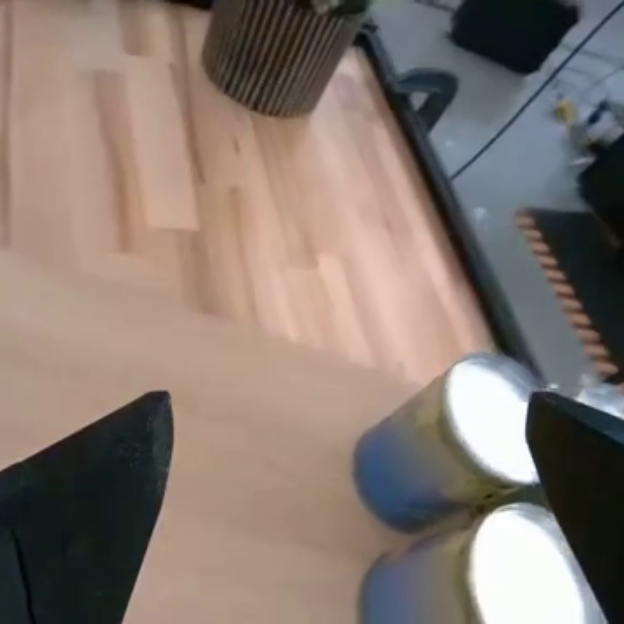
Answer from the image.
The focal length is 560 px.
Is the gripper currently left of the can at [442, 460]? Write 1 for yes and 0 for no.
1
To move away from the can at [442, 460], should the gripper go up or down in the image?
up
Is advancing the gripper 30 cm too little to take its fingertips up to the can at [442, 460]? Write 1 for yes and 0 for no.
0
